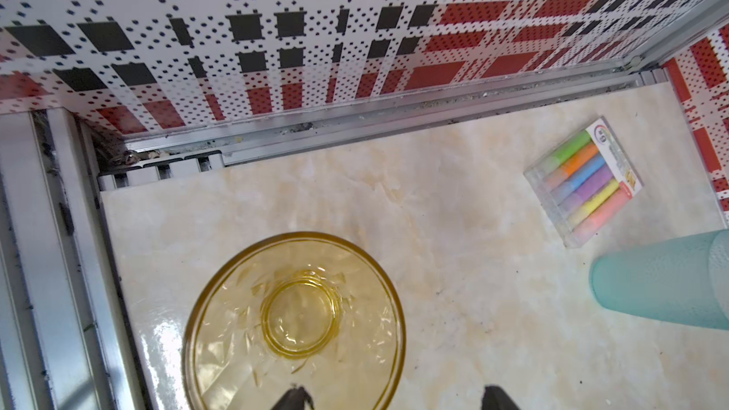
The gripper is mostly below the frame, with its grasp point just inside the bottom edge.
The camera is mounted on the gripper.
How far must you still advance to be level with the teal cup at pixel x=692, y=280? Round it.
Approximately 6 in
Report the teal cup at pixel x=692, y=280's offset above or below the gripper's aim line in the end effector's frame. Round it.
Down: 2 in
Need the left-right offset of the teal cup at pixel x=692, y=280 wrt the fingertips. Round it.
Right: 10 in
